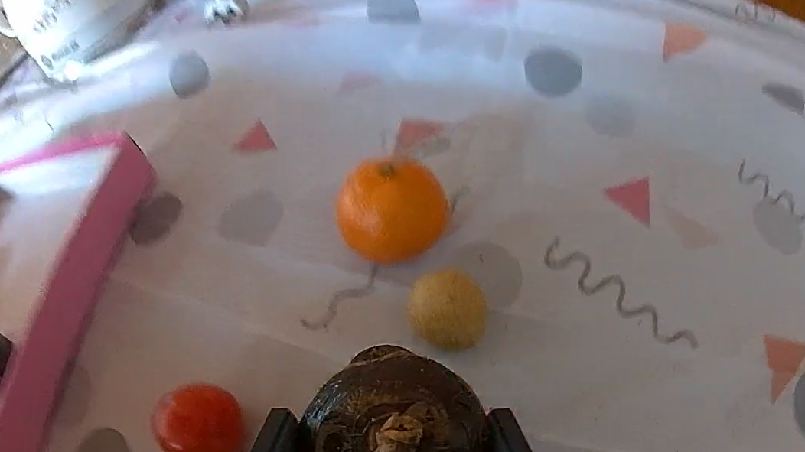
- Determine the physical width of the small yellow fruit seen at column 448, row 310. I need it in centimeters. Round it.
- I'd estimate 3 centimeters.
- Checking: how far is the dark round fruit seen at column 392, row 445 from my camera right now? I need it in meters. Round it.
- About 0.10 meters.
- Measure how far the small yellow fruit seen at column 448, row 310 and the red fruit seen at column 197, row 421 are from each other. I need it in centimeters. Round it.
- 9 centimeters
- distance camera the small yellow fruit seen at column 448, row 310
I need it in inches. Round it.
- Close to 6 inches.
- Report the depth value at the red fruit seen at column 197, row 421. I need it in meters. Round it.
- That's 0.14 meters.
